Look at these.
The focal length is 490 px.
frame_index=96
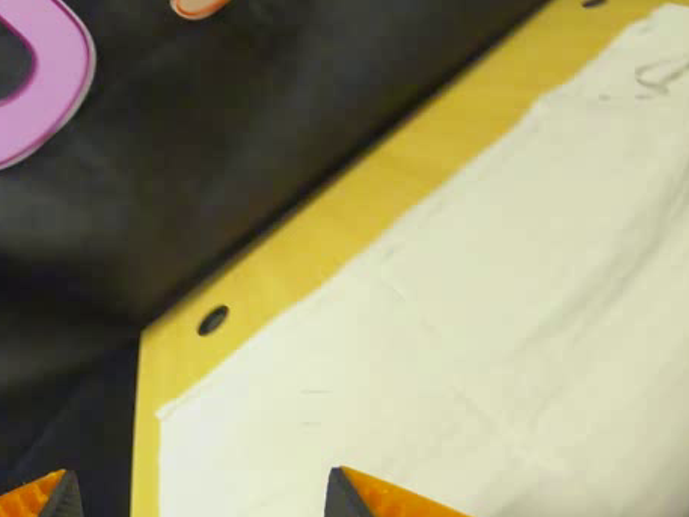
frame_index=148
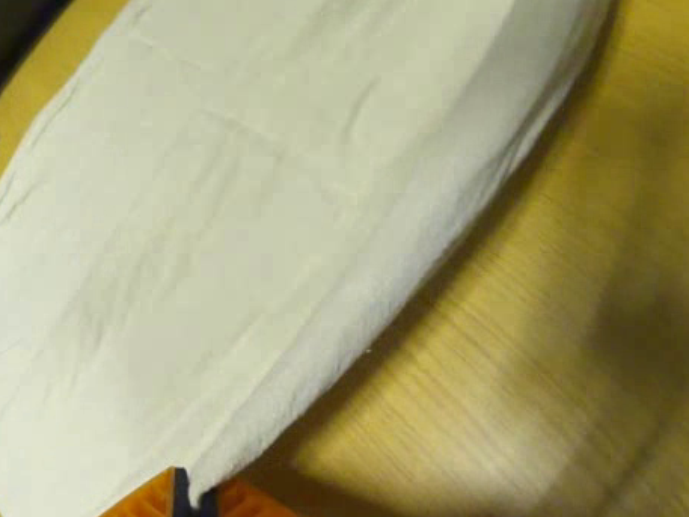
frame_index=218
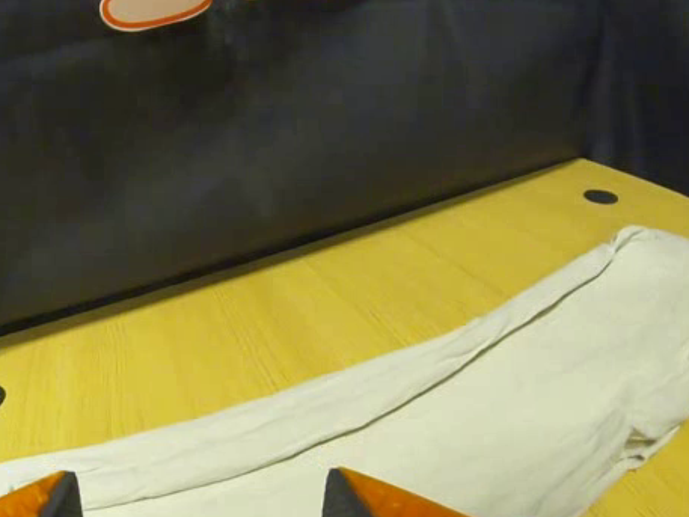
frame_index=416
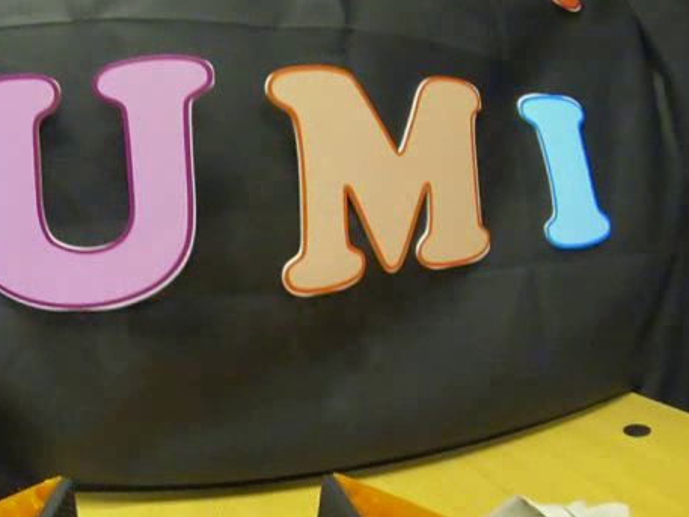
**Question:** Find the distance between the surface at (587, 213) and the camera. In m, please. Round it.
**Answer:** 0.77m

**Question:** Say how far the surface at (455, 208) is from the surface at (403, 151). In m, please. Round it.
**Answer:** 0.12m

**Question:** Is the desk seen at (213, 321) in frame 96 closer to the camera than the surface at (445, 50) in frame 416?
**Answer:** yes

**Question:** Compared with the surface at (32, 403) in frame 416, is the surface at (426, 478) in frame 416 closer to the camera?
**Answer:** no

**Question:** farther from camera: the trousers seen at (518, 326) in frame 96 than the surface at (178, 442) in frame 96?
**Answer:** no

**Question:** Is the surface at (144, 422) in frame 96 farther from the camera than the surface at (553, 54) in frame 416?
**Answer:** no

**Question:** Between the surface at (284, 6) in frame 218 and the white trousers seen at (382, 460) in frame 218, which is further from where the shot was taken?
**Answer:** the surface at (284, 6) in frame 218

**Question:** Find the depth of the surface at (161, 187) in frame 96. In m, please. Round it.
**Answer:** 0.59m

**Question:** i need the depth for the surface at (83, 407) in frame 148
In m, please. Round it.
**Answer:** 0.18m

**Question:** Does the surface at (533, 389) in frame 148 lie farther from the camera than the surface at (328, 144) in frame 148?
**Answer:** no

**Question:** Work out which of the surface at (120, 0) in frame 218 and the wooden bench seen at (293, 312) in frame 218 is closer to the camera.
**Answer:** the surface at (120, 0) in frame 218

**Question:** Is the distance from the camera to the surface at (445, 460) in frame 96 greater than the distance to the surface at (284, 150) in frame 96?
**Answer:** no

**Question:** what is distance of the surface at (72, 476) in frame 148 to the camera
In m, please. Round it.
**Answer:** 0.17m

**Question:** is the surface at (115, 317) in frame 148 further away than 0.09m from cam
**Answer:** yes

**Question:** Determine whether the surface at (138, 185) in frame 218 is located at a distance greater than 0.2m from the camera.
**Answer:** yes

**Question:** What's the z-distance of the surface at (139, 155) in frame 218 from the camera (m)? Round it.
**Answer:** 0.42m

